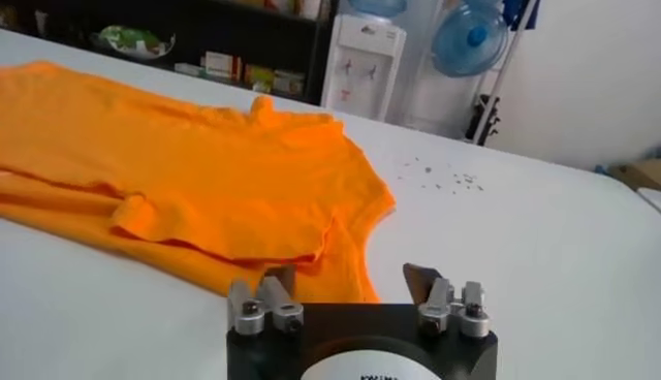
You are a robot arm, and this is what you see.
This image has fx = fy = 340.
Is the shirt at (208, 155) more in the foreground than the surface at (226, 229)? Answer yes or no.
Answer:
no
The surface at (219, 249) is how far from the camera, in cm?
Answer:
26.0 cm or so.
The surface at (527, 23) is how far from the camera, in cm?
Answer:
I'd say 129.3 cm.
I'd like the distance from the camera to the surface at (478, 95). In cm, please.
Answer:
Looks like 172.3 cm.
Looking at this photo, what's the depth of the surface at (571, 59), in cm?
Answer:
Roughly 161.4 cm.
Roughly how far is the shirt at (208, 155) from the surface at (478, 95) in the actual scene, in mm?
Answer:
Approximately 1669 mm.
